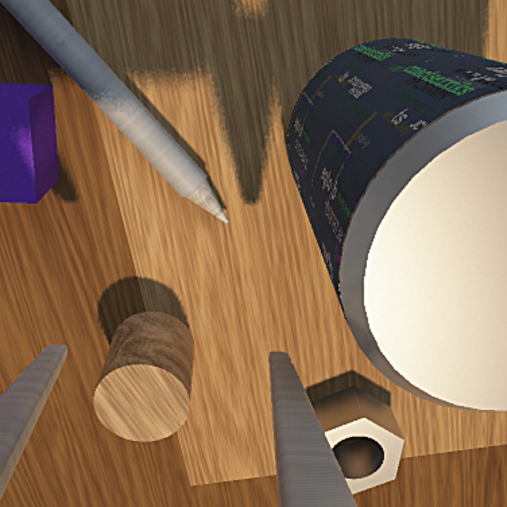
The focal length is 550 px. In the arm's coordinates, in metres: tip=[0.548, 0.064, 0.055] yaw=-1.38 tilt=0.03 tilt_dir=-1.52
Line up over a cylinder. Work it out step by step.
Cylinder: pixel (146, 378)
Going straight down, the gripper lands at: (182, 264)
Offset right in the image ≈ -0.011 m
Offset up in the image ≈ -0.029 m
Image right, in the arm's axes = (cos(yaw), sin(yaw)) = (cos(-1.38), sin(-1.38)) = (0.190, -0.982)
Image up, in the arm's axes = (-sin(yaw), cos(yaw)) = (0.982, 0.190)
Move = offset right · image right + offset up · image up = -0.011 · (0.190, -0.982) + (-0.029) · (0.982, 0.190) = (-0.031, 0.005) m
Goal = tip + move = (0.548, 0.064) + (-0.031, 0.005) = (0.517, 0.069) m
Length of the move = √((-0.031)² + 0.005²) = 0.031 m
Already lined up (within 0.02 m)? 0.031 ≥ 0.02, so no
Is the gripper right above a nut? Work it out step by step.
Nut: pixel (364, 452)
Going straight down, the gripper lands at: (182, 264)
Offset right in the image ≈ 0.085 m
Offset up in the image ≈ -0.093 m
Image right, in the arm's axes = (cos(yaw), sin(yaw)) = (cos(-1.38), sin(-1.38)) = (0.190, -0.982)
Image up, in the arm's axes = (-sin(yaw), cos(yaw)) = (0.982, 0.190)
Move = offset right · image right + offset up · image up = 0.085 · (0.190, -0.982) + (-0.093) · (0.982, 0.190) = (-0.075, -0.101) m
Goal = tip + move = (0.548, 0.064) + (-0.075, -0.101) = (0.473, -0.037) m
Length of the move = √((-0.075)² + (-0.101)²) = 0.126 m
Lined up (within 0.02 m)? 0.126 ≥ 0.02, so no
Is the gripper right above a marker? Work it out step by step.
Marker: pixel (66, 46)
Going straight down, the gripper lands at: (182, 264)
Offset right in the image ≈ -0.038 m
Offset up in the image ≈ 0.088 m
Image right, in the arm's axes = (cos(yaw), sin(yaw)) = (cos(-1.38), sin(-1.38)) = (0.190, -0.982)
Image up, in the arm's axes = (-sin(yaw), cos(yaw)) = (0.982, 0.190)
Move = offset right · image right + offset up · image up = -0.038 · (0.190, -0.982) + 0.088 · (0.982, 0.190) = (0.079, 0.054) m
Goal = tip + move = (0.548, 0.064) + (0.079, 0.054) = (0.627, 0.118) m
Length of the move = √(0.079² + 0.054²) = 0.096 m
Lined up (within 0.02 m)? 0.096 ≥ 0.02, so no
